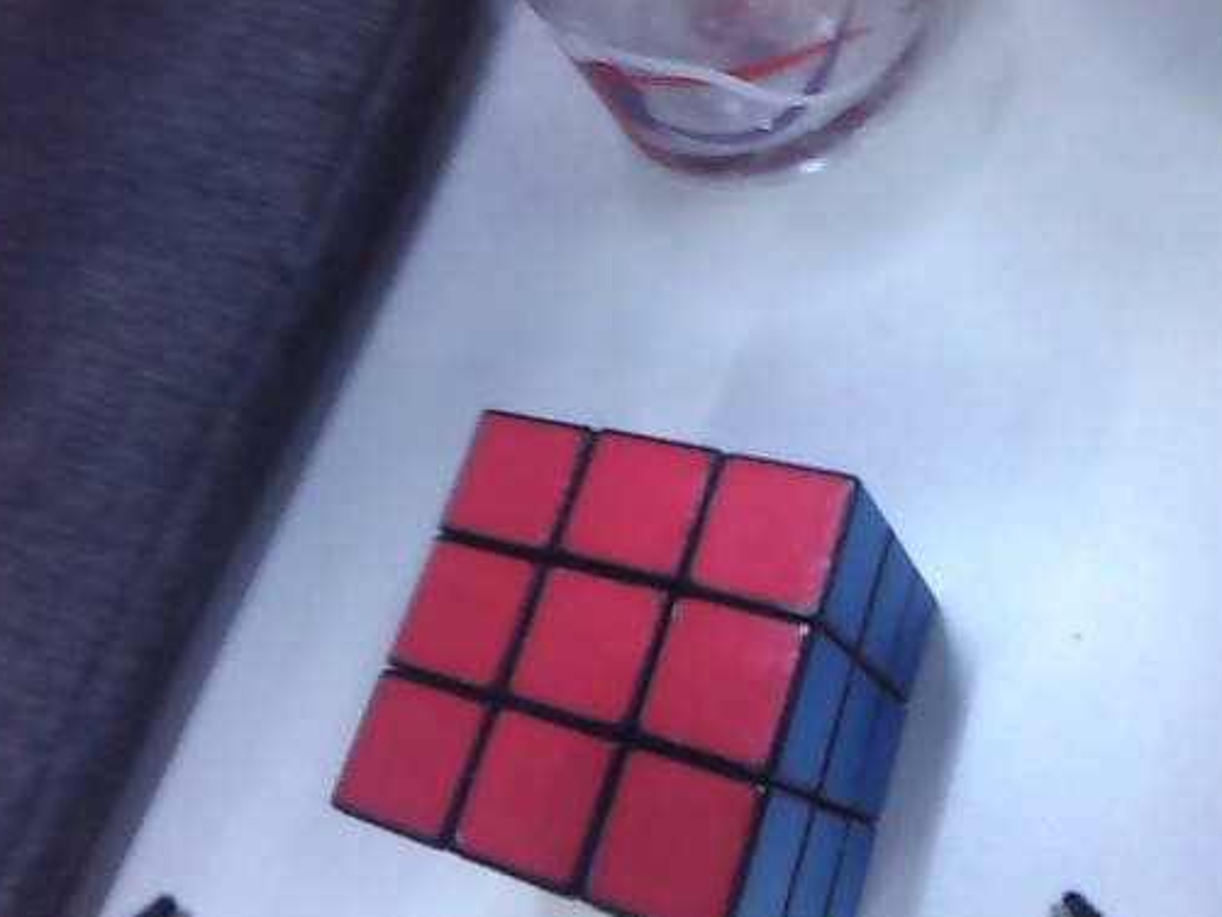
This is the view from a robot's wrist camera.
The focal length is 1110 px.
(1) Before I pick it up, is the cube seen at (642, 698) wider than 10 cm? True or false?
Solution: False.
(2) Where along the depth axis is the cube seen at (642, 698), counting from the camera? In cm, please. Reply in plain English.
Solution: I'd estimate 13.3 cm.
